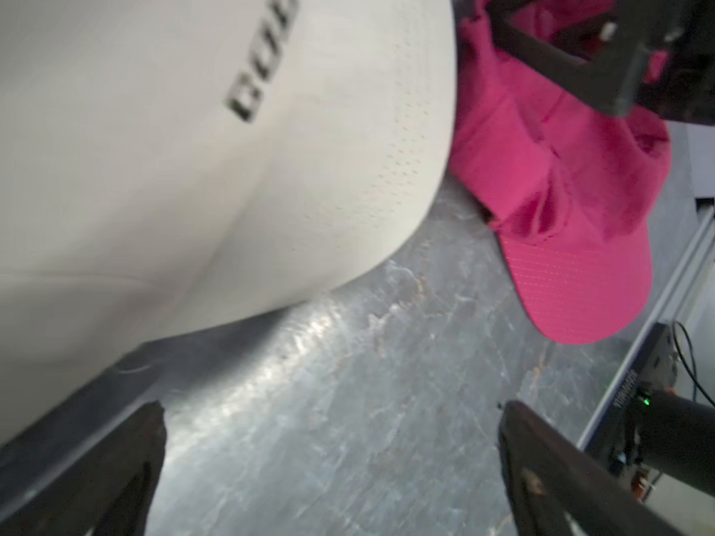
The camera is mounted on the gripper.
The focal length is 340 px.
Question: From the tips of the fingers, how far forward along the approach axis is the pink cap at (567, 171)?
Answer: 5.5 inches more.

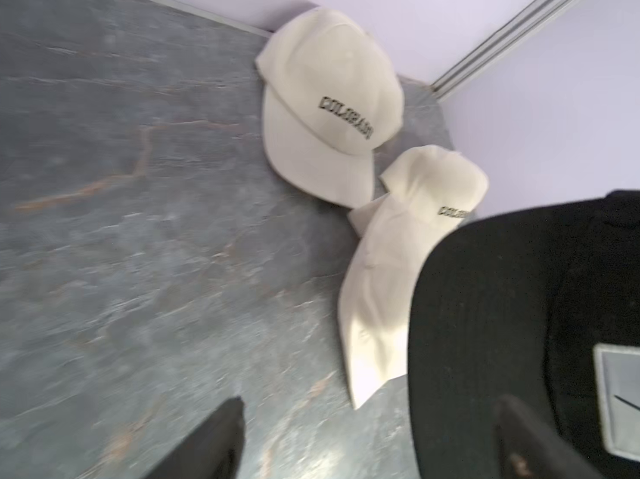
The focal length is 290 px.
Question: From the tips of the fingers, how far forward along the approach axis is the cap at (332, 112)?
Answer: 13.1 inches more.

